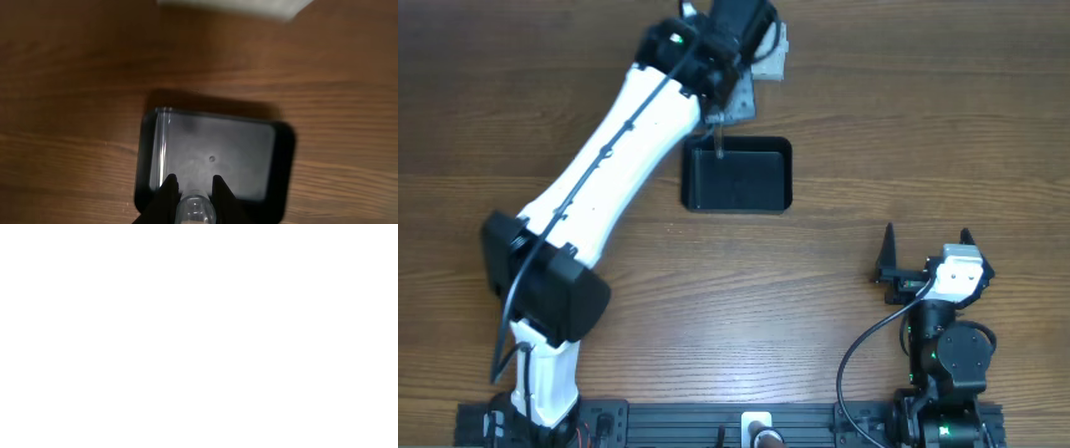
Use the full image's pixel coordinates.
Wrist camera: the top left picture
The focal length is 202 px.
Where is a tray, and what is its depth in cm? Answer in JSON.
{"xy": [239, 156], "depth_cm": 28.0}
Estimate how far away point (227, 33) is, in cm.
27.2
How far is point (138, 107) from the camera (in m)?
0.272
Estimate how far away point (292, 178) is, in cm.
28.6
